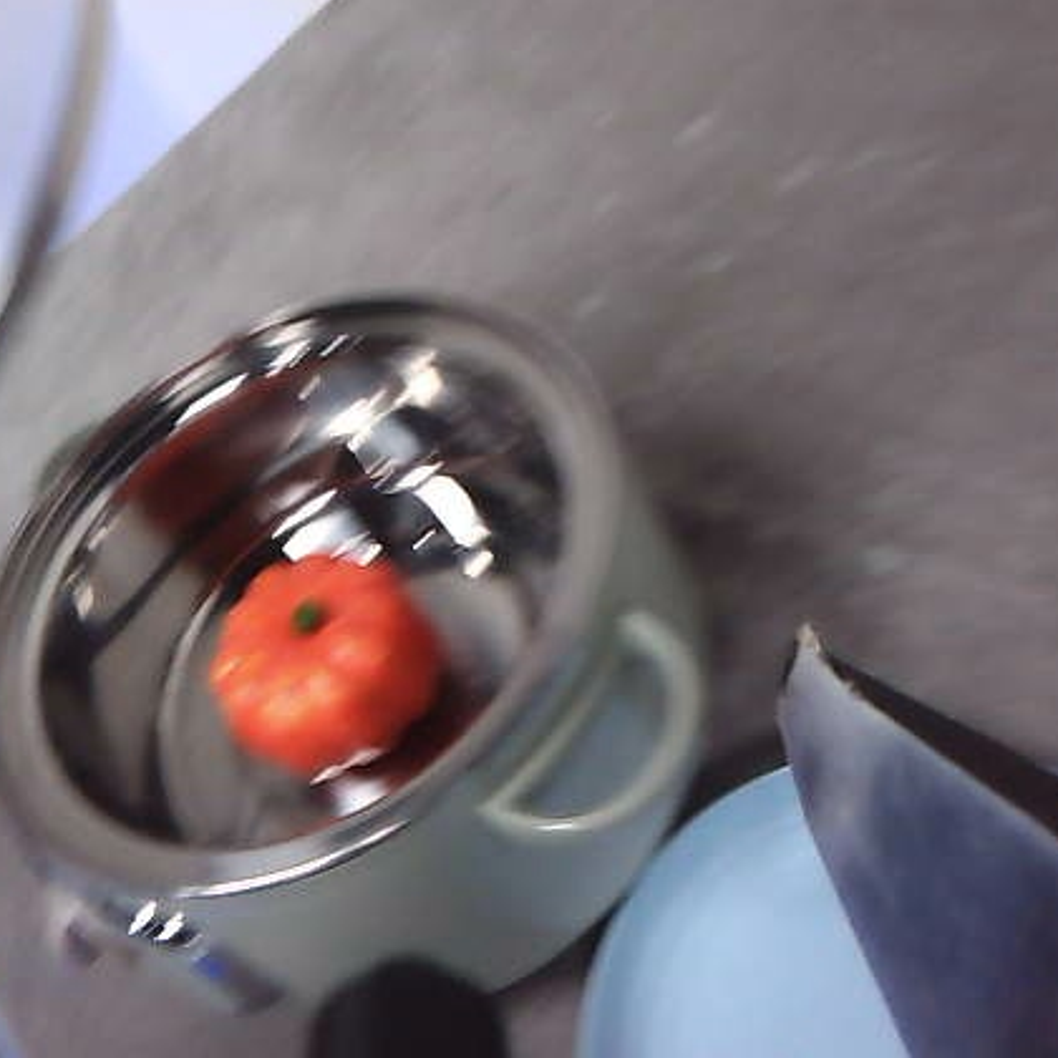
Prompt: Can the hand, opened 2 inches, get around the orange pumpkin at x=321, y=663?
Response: Nope

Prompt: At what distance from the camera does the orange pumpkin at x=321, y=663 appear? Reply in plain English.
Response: 15.0 inches from the camera.

